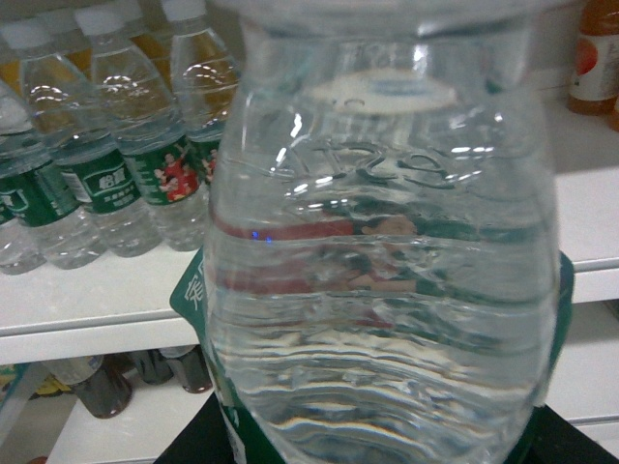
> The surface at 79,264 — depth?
roughly 41.5 centimeters
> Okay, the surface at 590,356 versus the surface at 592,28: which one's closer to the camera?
the surface at 592,28
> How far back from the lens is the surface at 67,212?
roughly 38.3 centimeters
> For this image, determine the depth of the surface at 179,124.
roughly 34.3 centimeters
